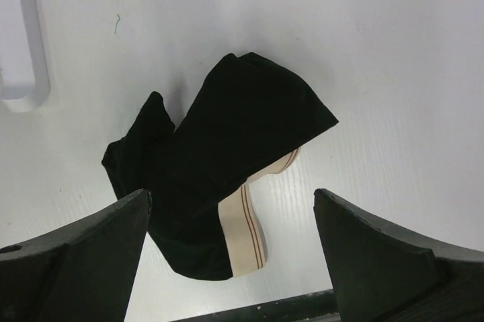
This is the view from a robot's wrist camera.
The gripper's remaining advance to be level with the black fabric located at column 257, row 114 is 9.6 centimetres.
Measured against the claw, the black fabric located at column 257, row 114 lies right.
